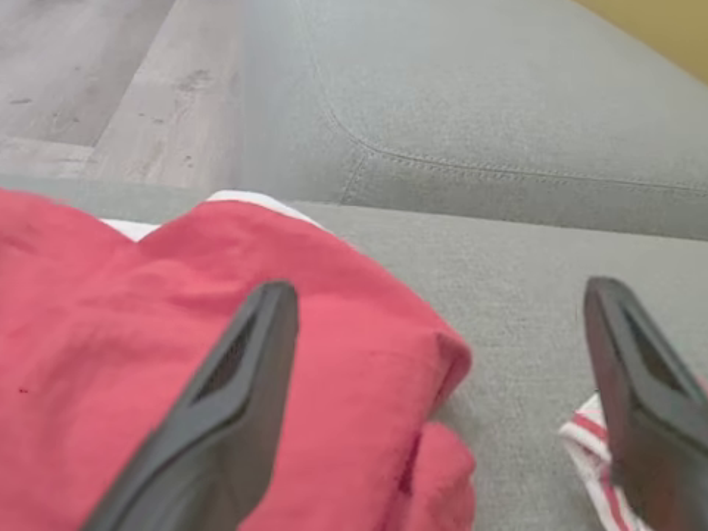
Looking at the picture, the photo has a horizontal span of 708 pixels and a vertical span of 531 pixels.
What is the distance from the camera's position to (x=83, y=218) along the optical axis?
0.267 meters

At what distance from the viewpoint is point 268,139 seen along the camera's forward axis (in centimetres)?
70.0

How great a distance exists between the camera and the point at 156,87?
142.3 cm

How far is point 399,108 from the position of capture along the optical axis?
583 millimetres

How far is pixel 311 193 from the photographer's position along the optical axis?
0.574 m

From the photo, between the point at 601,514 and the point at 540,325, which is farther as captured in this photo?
the point at 540,325

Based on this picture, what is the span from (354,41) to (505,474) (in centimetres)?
57.0

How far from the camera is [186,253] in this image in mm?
242

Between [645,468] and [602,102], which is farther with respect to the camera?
[602,102]

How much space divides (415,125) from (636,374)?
499 millimetres

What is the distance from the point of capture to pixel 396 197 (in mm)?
538

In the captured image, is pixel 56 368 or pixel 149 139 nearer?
pixel 56 368

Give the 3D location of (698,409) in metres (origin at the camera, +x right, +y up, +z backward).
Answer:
(0.038, -0.016, -0.077)

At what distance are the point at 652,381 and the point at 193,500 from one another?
52 millimetres

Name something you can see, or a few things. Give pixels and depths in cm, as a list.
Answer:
- grey sofa seat [496,111]: 59.6 cm

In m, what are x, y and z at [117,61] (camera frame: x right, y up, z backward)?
(-0.473, 0.414, -1.495)

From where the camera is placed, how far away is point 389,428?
0.181 m

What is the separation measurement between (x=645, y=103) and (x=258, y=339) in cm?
67.6
